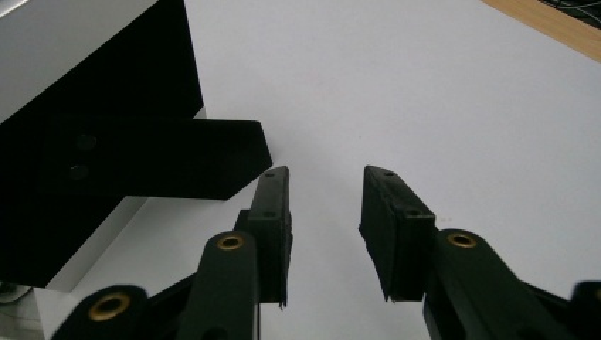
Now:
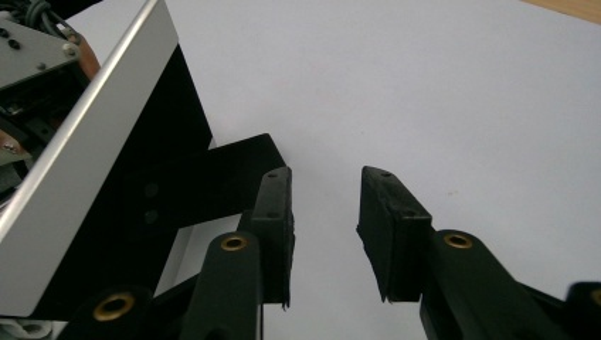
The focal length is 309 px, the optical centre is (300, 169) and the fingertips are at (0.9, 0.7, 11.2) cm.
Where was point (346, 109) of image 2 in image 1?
[347, 110]
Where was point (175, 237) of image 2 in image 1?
[118, 203]
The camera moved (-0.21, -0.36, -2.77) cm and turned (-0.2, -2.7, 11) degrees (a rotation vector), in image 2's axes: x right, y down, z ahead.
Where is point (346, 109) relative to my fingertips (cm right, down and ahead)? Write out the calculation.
Same point in image 1: (347, 110)
Lens distortion: small
Corrected for the turn = (347, 110) rotated by (0.2, 2.7, -11) degrees = (350, 99)
Parallax in y = 99 - 109 = -10 px
Pixels from centre = 99 - 169 = -70 px
Depth = (focal length * move down - pixels from centre * move ahead) / parallax = (309 * (-0.36) - (-70) * (-2.77)) / (-10) = (-111.24 - 193.9) / (-10) = -305.14 / (-10) = 30.5 cm
Right of the camera = (x - centre x) * depth / focal length = (346 - 300) * 30.5 / 309 = 4.5 cm
Down from the camera = (y - centre y) * depth / focal length = (109 - 169) * 30.5 / 309 = -5.9 cm
Offset = (right, down, depth) - fingertips = (4.5, -5.9, 30.5) - (0.9, 0.7, 11.2) = (3.6, -6.6, 19.3) cm
Between the fingers? no
